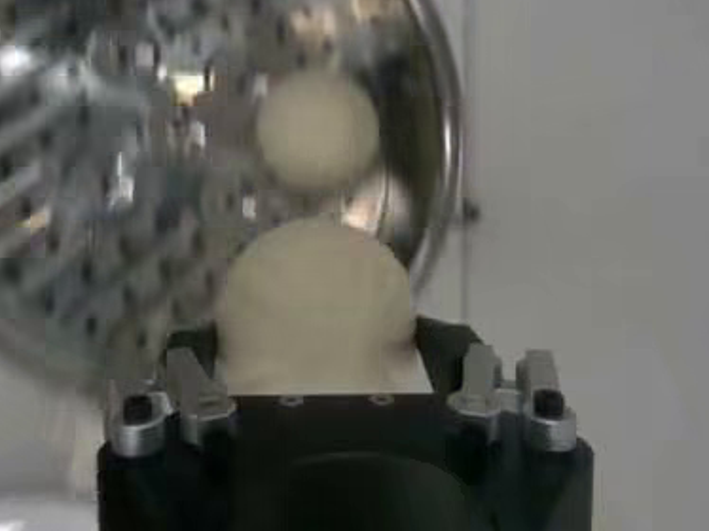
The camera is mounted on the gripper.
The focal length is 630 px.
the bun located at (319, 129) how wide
~7.0 centimeters.
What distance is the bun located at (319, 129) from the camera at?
~36.0 centimeters.
